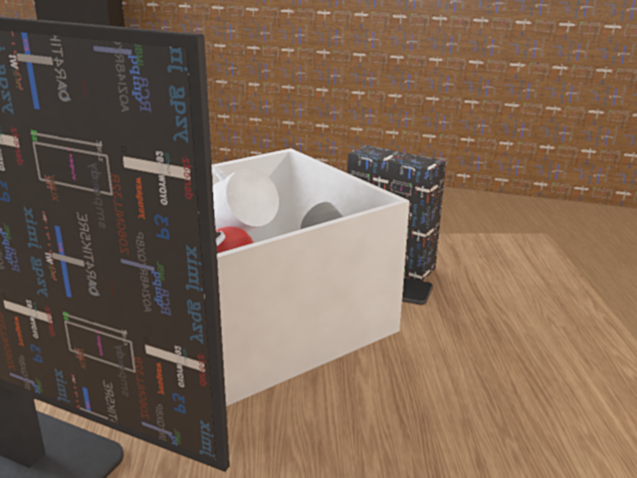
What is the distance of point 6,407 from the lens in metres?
0.726

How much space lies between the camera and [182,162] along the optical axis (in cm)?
47.5

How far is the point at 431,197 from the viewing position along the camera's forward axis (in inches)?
44.34

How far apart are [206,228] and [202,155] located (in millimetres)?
56

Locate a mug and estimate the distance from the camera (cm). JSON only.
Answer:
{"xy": [244, 199], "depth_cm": 91.4}

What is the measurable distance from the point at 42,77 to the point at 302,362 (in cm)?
55.5

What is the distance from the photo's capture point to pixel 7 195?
0.573 m

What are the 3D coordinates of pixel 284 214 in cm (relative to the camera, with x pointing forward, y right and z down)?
(119.8, -6.2, -4.4)

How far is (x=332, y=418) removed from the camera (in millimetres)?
853

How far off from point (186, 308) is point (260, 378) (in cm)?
38.7

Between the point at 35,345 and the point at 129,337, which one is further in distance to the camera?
the point at 35,345

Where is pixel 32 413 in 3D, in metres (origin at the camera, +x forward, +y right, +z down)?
(0.743, -0.322, 0.197)

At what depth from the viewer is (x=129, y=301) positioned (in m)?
0.557

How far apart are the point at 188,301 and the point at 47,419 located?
1.392 feet

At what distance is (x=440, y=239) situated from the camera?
1351 millimetres

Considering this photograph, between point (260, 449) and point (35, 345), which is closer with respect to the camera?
point (35, 345)

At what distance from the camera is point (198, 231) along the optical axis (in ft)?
1.620

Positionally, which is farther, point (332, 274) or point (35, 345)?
point (332, 274)
